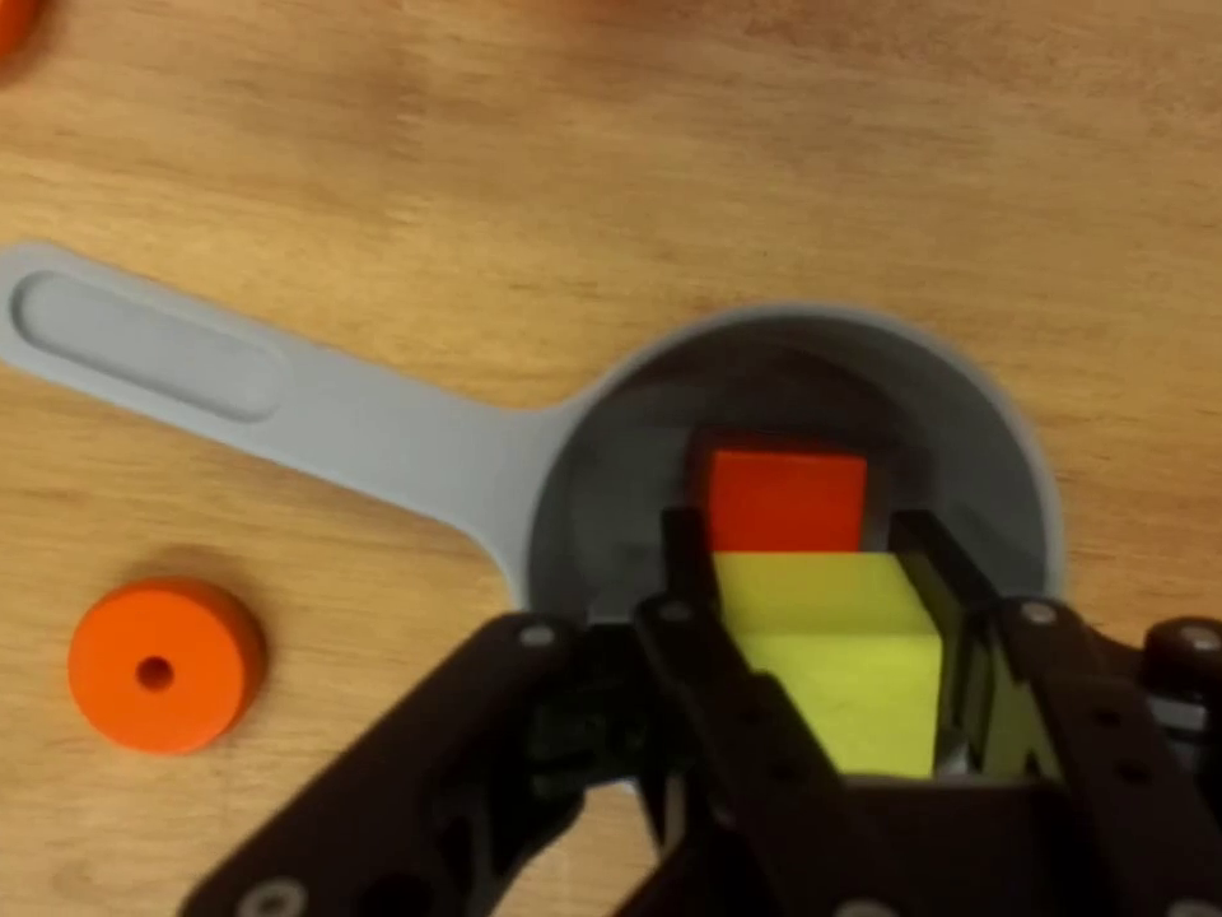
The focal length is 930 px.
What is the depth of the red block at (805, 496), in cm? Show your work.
Physical span ~ 2.9 cm
Endpoints: (707, 496), (866, 496)
Span in the image = 866 - 707 = 159 px
Distance = focal length * physical span / span in the image = 930 * 2.9 / 159 = 17.0 cm
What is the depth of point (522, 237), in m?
0.191
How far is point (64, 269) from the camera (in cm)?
18.7
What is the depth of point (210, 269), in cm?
18.8
